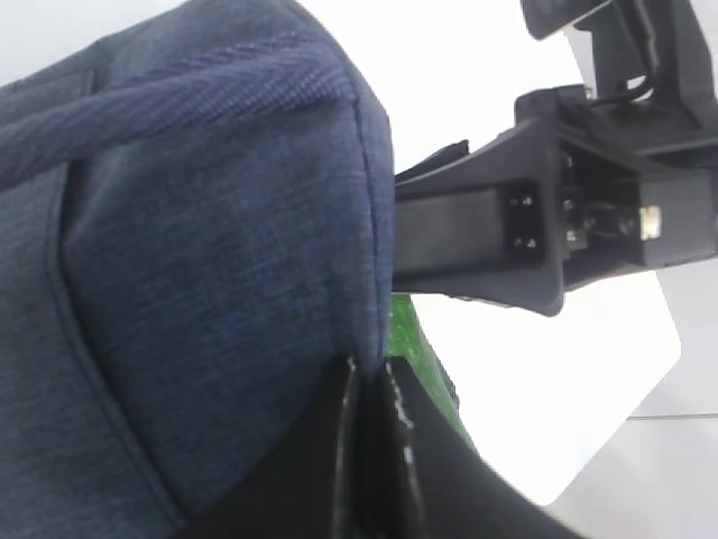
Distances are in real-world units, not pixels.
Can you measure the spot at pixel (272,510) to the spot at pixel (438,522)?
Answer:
Straight line: 2.1 cm.
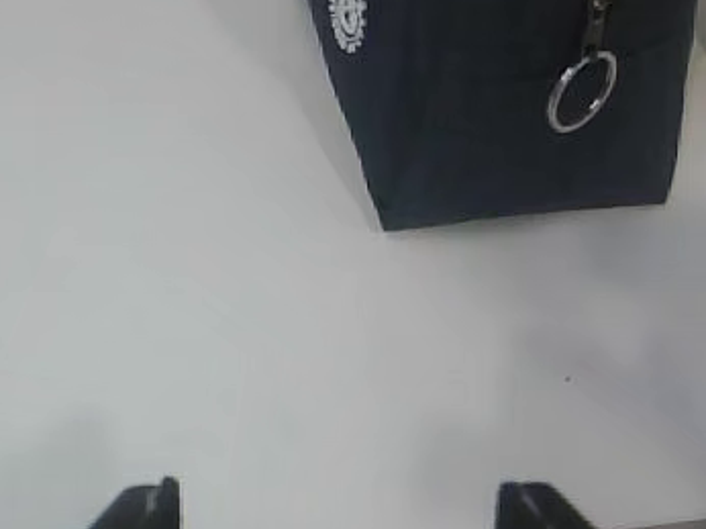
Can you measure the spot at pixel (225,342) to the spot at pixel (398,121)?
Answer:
Straight line: 9.9 cm.
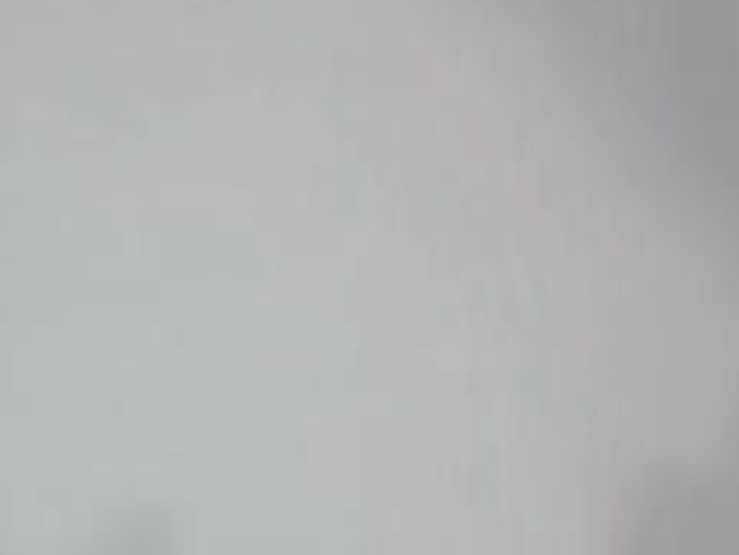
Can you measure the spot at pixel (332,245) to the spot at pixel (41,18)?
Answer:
Straight line: 14.1 cm.
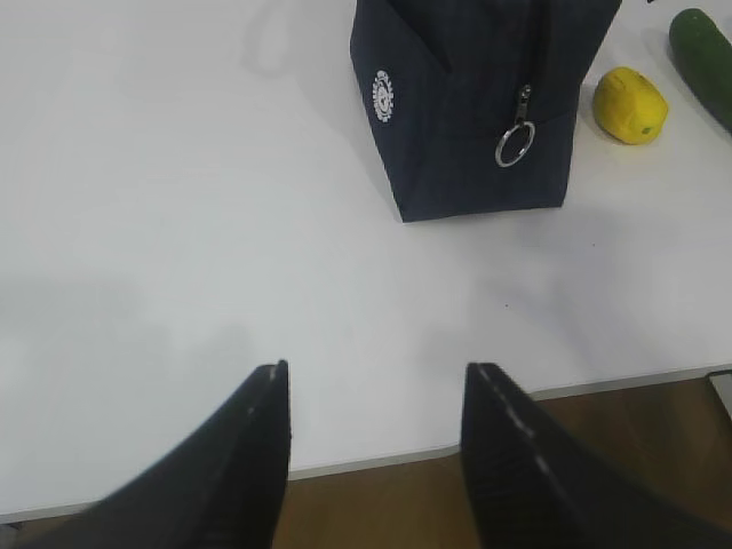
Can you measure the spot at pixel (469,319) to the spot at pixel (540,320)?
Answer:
Straight line: 4.4 cm.
